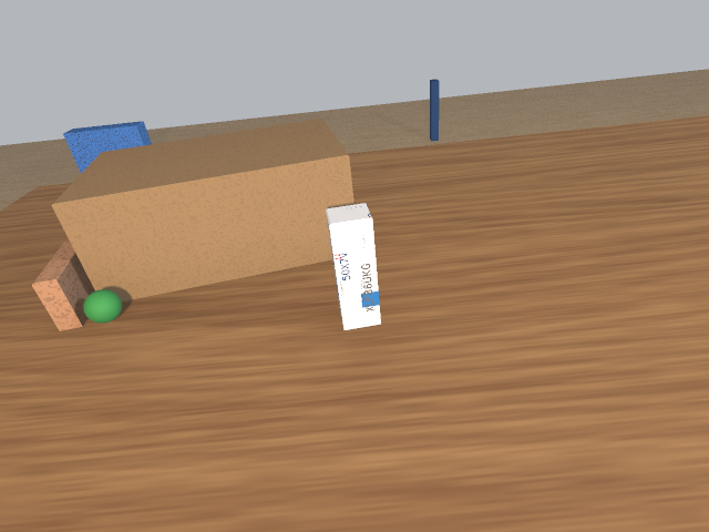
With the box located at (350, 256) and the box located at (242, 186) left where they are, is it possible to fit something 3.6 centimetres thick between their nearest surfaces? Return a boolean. true
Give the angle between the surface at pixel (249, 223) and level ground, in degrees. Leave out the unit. 90
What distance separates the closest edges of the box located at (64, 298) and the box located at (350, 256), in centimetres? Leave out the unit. 19.4
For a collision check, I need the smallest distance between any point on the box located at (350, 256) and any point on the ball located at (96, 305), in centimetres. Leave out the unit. 16.5
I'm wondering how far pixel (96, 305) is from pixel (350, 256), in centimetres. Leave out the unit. 19.2
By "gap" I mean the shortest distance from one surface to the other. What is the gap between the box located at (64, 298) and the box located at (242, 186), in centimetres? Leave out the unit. 0.8
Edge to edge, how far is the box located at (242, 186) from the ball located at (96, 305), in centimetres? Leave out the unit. 0.8
